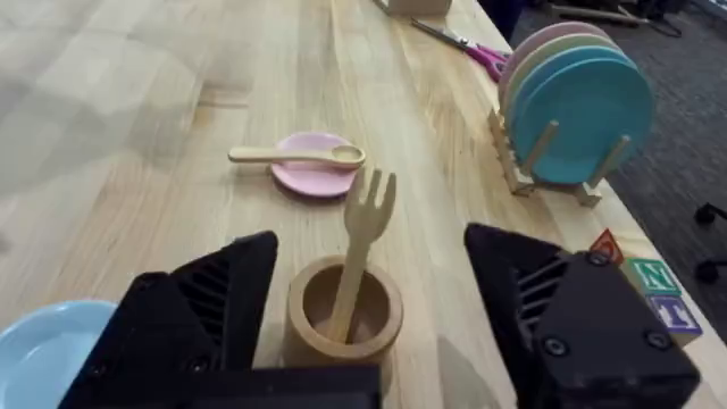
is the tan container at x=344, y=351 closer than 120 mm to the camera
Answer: No
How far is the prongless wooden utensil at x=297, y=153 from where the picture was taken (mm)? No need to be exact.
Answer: 337
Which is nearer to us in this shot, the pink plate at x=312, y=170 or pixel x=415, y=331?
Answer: pixel x=415, y=331
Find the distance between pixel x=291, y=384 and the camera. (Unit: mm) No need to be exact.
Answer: 94
